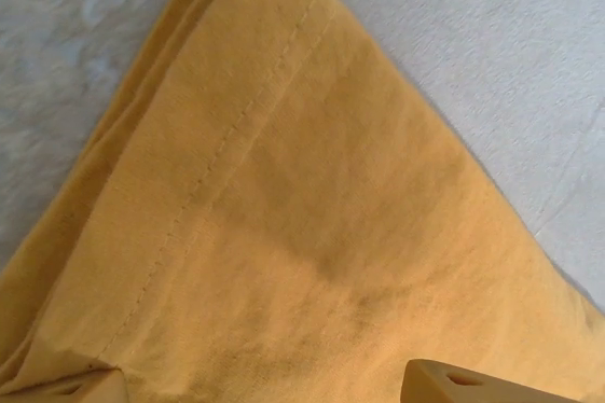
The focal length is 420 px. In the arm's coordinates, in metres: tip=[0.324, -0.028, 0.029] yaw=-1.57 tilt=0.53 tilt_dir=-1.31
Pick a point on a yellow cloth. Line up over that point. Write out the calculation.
Yellow cloth: pixel (271, 231)
Spot straight below the gripper: (228, 345)
Offset right in the picture ≈ 0.012 m
Offset up in the picture ≈ 0.029 m
Picture right, in the arm's axes = (cos(yaw), sin(yaw)) = (cos(-1.57), sin(-1.57)) = (0.001, -1.000)
Picture up, in the arm's axes = (-sin(yaw), cos(yaw)) = (1.000, 0.001)
Move = offset right * picture right + offset up * picture up = 0.012 * (0.001, -1.000) + 0.029 * (1.000, 0.001) = (0.029, -0.012) m
Target = tip + move = (0.324, -0.028) + (0.029, -0.012) = (0.353, -0.040) m
Distance to move = sqrt(0.029^2 + (-0.012)^2) = 0.031 m
Lined up before moving (within 0.02 m)? 0.031 >= 0.02, so no
